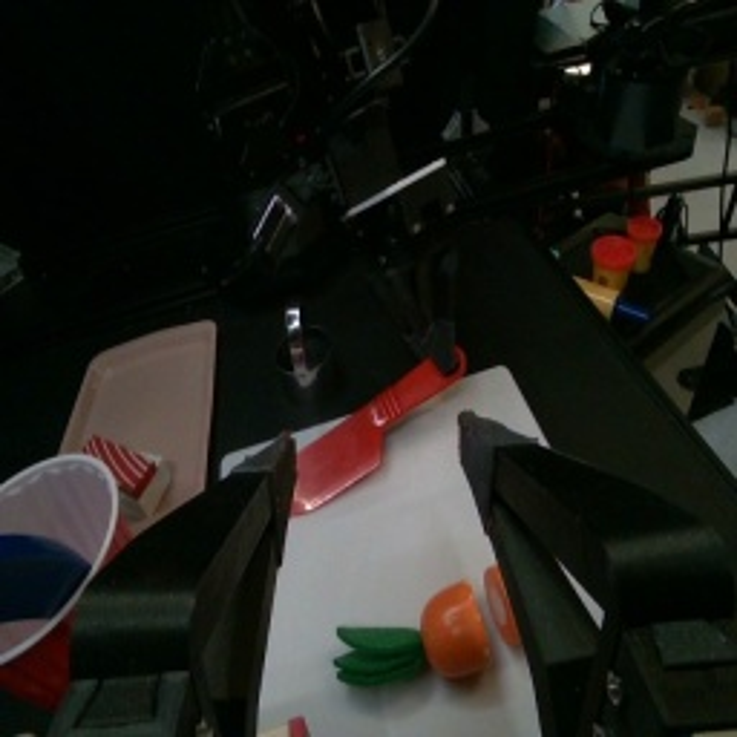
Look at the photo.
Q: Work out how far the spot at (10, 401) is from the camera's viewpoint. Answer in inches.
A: 19.3
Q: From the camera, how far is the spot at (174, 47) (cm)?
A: 53.0
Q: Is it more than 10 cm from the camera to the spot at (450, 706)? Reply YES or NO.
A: YES
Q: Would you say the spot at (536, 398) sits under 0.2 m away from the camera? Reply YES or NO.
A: NO
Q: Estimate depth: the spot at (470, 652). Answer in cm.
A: 25.6
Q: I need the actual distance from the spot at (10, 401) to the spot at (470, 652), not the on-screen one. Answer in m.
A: 0.520
